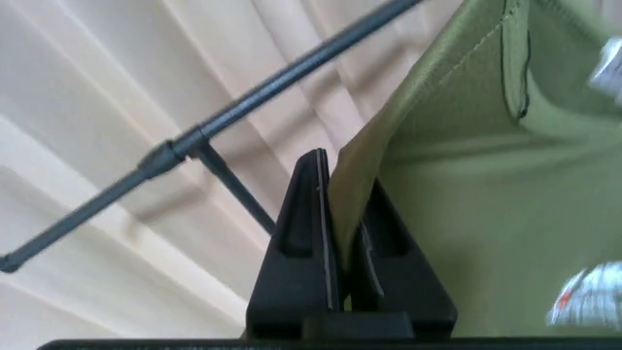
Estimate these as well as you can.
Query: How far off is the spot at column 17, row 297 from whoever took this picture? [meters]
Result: 0.624 m
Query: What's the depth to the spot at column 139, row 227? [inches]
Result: 23.0 in
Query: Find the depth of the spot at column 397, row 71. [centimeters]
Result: 57.4 cm
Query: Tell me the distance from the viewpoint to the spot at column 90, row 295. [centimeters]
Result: 65.9 cm
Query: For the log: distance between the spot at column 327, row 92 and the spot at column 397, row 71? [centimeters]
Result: 15.8 cm
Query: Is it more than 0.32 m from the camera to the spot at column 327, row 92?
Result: Yes
